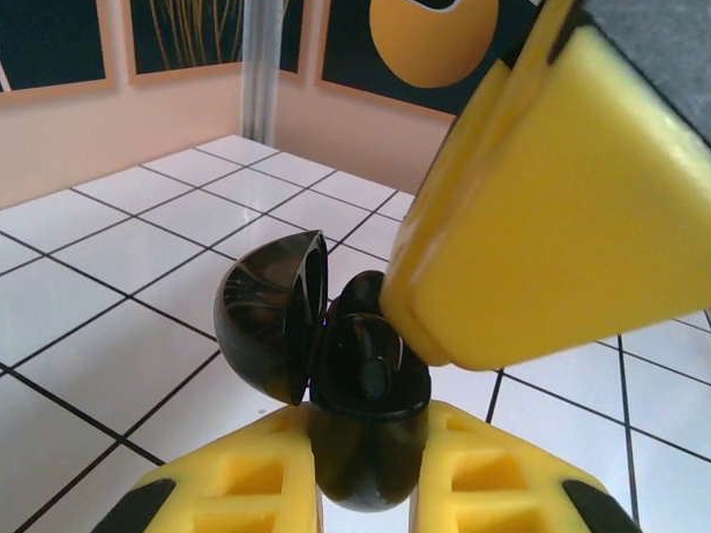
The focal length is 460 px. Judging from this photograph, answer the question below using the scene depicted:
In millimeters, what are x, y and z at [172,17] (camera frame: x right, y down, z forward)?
(-228, -310, 562)

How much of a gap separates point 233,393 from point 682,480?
0.319 metres

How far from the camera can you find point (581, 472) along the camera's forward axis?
0.211ft

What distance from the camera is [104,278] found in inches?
15.50

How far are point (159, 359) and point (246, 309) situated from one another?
0.294 m

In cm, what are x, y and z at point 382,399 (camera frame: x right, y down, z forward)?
(0.4, 2.0, 6.9)

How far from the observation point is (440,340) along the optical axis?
0.063m

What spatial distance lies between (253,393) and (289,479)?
0.268 m

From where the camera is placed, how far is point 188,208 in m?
0.519

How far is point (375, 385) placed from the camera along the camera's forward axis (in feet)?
0.224

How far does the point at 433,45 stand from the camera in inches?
24.75

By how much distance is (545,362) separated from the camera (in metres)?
0.400

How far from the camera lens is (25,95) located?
1.437ft

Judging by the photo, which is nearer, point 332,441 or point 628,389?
point 332,441

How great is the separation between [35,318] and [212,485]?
356 mm

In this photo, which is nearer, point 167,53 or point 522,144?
point 522,144

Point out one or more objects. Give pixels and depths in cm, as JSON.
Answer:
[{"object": "open black charging case", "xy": [367, 385], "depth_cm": 6.8}]

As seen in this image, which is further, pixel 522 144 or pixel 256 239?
pixel 256 239
